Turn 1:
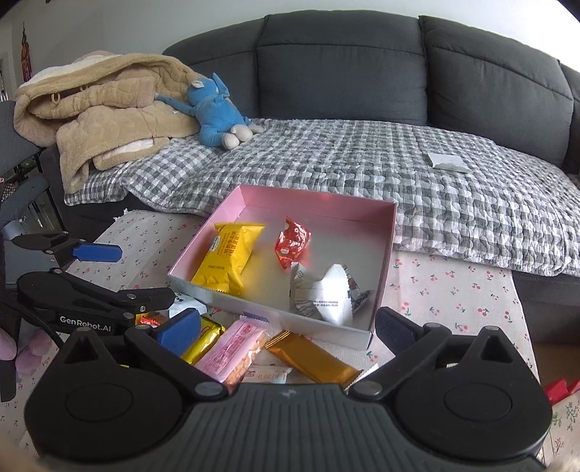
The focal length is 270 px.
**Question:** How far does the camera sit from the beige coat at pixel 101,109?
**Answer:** About 0.660 m

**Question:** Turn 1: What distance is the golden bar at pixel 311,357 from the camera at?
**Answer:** About 0.251 m

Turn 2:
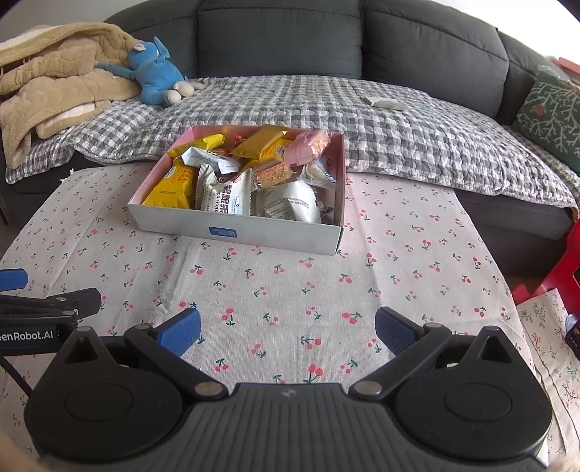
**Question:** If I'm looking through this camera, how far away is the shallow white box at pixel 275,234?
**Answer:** About 0.285 m

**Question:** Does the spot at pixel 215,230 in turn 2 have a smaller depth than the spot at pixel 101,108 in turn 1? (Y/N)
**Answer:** Y

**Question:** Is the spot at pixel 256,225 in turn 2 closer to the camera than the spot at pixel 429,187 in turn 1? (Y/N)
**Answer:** Y

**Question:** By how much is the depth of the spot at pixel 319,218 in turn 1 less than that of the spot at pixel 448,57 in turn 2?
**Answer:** 0.218 m

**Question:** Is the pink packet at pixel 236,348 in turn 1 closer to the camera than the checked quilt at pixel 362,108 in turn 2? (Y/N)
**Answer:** Y

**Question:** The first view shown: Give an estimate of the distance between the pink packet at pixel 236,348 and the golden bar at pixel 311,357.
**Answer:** About 0.076 m

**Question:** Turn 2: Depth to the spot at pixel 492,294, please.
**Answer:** About 0.254 m

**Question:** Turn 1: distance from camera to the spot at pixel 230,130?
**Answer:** About 0.704 m

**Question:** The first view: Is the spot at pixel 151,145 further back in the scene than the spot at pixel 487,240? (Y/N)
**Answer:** Y

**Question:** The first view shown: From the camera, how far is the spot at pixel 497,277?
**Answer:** About 0.315 m

